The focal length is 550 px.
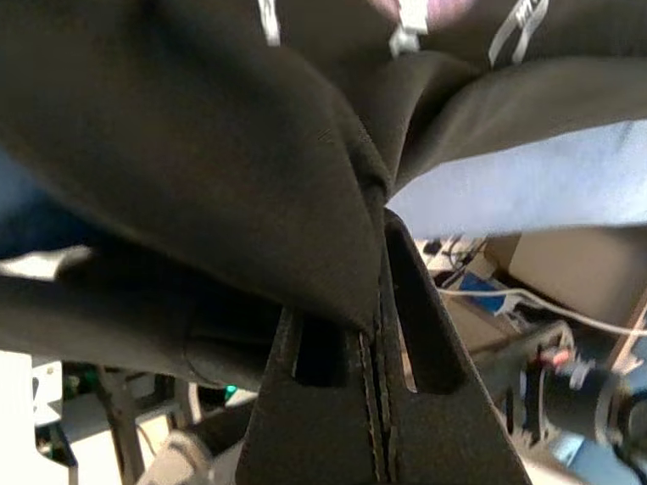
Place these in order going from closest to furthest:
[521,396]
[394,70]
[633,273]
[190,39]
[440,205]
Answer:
1. [190,39]
2. [394,70]
3. [440,205]
4. [521,396]
5. [633,273]

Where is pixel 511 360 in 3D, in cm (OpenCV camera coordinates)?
(19.9, 12.7, 59.9)

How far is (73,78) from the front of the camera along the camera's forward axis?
165mm

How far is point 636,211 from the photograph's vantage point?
0.720 metres

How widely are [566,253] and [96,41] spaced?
4.443ft

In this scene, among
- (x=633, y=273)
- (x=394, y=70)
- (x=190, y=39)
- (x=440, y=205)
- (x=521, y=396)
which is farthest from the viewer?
(x=633, y=273)

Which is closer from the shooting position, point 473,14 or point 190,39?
point 190,39

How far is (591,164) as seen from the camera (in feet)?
1.710

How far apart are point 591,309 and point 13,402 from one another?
117.5 cm

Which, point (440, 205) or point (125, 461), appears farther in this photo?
point (125, 461)

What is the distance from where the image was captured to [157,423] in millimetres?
757

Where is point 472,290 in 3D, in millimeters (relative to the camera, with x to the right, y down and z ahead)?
(392, 128, 1490)

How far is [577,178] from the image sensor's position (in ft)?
1.713

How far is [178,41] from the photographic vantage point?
0.611 ft

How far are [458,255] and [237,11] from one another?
132.5 cm

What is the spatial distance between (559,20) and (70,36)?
0.989 ft

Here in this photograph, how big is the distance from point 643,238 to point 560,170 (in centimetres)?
86.5

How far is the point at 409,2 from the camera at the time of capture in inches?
10.57

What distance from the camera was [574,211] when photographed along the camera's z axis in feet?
1.914

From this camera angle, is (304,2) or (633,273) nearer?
(304,2)

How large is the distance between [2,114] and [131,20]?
0.052 meters

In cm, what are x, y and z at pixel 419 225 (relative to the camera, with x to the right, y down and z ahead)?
(6.9, -1.2, 41.3)

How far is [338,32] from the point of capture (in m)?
0.248
